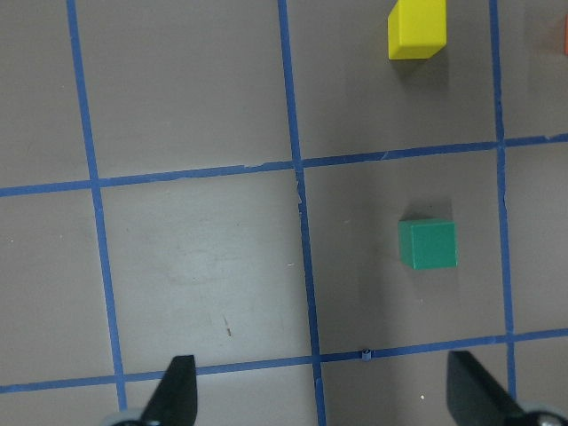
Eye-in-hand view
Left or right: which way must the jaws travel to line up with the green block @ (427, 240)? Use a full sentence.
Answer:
Aligning the TCP with the green block @ (427, 240) requires a shift to the right.
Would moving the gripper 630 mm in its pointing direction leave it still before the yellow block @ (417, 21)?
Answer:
No.
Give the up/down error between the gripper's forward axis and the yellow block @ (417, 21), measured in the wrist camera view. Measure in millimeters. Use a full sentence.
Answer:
The up/down move of the end effector in its own frame that lines it up with the yellow block @ (417, 21) is 225 mm up.
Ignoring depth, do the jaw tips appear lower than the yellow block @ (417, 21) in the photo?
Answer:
Yes.
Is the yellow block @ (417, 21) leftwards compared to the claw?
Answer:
No.
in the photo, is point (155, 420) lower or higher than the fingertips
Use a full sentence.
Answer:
In the photo, point (155, 420) appears lower than the fingertips.
